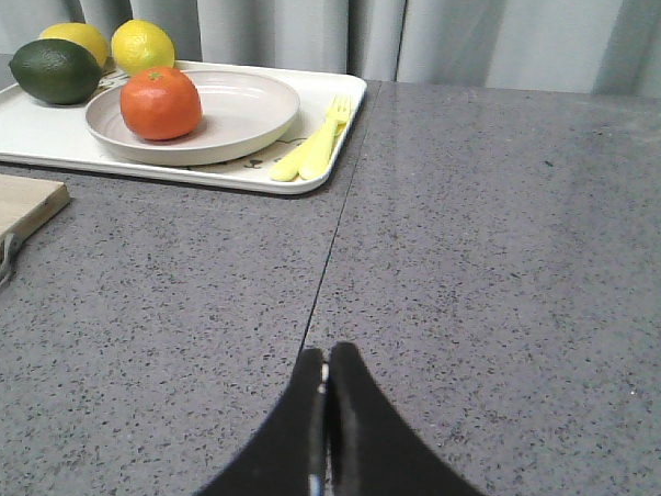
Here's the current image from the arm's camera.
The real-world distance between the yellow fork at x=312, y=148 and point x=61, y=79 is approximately 0.275 m.
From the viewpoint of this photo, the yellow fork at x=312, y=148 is 0.480 m away.
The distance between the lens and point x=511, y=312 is 0.331 m.
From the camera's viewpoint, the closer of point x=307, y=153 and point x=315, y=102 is point x=307, y=153.
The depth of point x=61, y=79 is 0.544 m.
